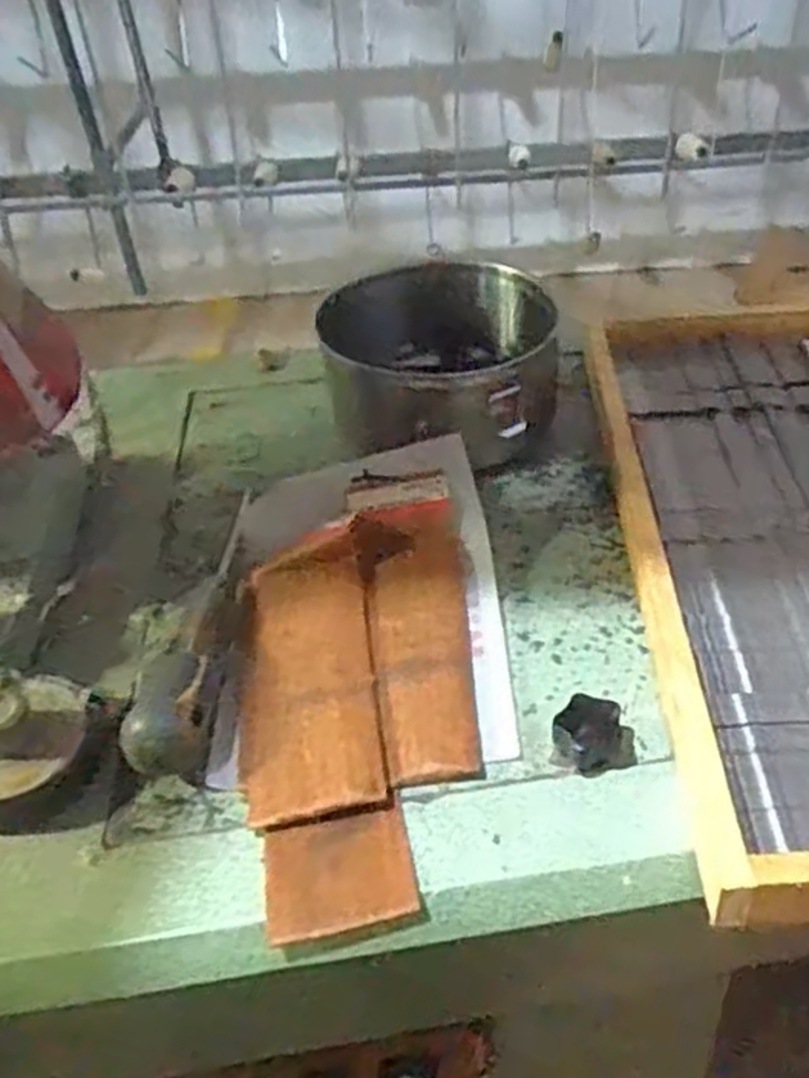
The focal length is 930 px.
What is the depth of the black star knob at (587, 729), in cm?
39.4
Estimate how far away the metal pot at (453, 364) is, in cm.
56.8
